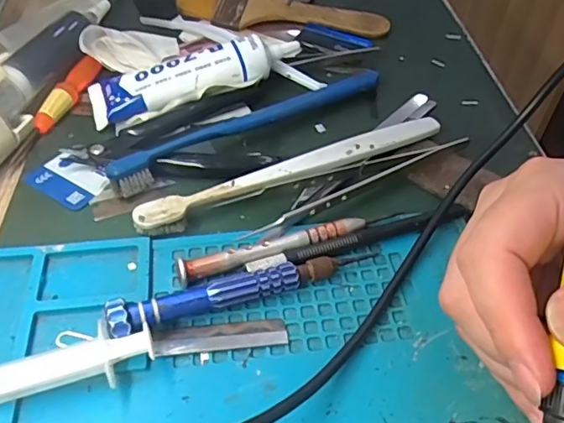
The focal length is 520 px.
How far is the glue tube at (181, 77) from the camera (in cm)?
33.2
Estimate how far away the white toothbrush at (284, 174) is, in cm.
28.6
